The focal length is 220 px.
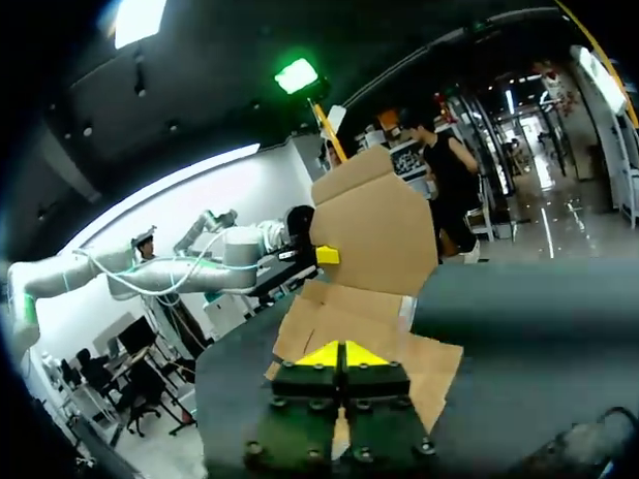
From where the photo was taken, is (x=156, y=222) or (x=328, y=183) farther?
(x=156, y=222)

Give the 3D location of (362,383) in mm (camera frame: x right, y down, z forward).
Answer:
(15, 52, 65)

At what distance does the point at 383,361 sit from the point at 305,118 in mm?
4127

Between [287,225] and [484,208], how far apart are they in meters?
2.473

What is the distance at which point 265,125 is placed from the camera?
11.588 feet

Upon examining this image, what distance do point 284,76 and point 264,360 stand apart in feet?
4.514

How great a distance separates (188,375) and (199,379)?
1.270 metres

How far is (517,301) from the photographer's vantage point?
238 mm

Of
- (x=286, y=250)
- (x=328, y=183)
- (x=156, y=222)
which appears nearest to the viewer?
(x=328, y=183)

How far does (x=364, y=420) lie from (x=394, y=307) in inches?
8.51

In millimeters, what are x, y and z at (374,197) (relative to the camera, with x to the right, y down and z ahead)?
(64, -50, 246)

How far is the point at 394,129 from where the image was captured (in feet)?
7.878

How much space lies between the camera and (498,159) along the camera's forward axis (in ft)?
5.339

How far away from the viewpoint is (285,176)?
376.0 cm

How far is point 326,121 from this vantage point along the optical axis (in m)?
1.133

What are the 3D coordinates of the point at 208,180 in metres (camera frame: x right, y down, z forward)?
(-1.785, -0.975, 3.059)

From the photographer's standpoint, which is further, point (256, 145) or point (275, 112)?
point (275, 112)

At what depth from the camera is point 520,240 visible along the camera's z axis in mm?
1592

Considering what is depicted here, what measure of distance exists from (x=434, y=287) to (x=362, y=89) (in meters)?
3.447

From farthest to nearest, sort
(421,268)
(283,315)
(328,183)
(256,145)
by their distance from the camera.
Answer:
(256,145)
(283,315)
(328,183)
(421,268)

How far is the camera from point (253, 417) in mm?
266

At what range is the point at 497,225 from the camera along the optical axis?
73.07 inches

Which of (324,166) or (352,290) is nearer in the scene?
(352,290)
